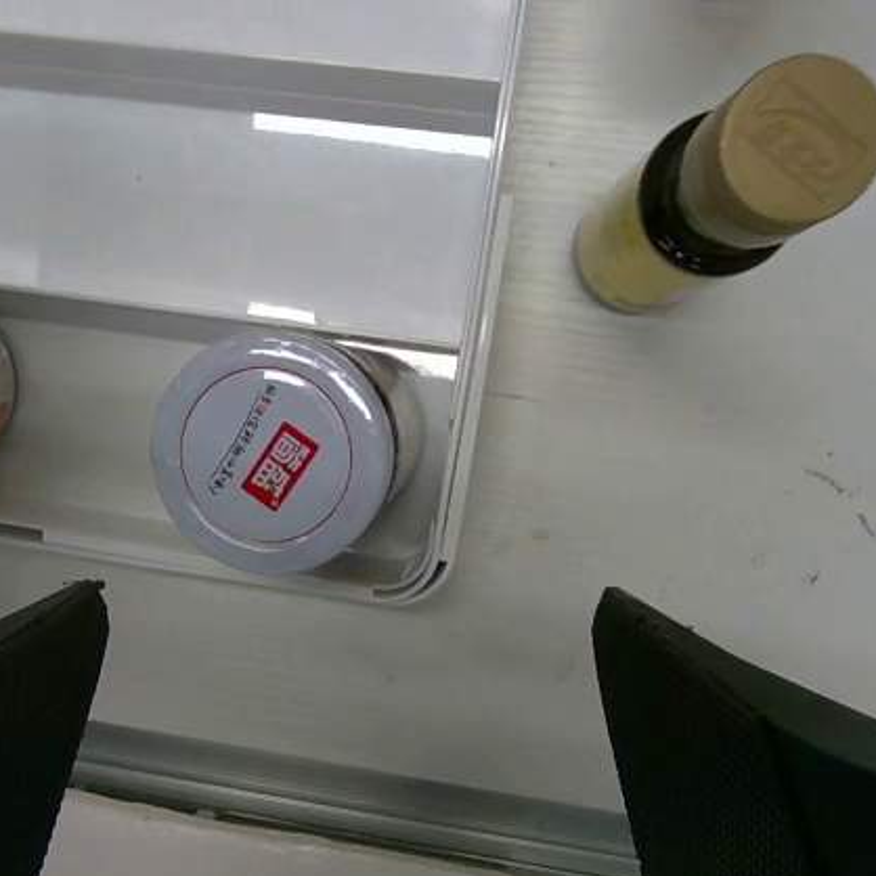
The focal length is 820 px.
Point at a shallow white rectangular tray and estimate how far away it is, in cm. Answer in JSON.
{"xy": [145, 179], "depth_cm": 29.4}
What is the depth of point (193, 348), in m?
0.303
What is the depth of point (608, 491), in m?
0.302
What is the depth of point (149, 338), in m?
0.304
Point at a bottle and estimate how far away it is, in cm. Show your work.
Location: (286, 445)
Edge pixels: (252, 571), (313, 338)
Span in pixels = sqrt((313 - 252)**2 + (571 - 338)**2) = 241 px
Real span ~ 6.1 cm
Distance from the camera = focal length * real span / span in pixels = 820 * 6.1 / 241 = 20.8 cm
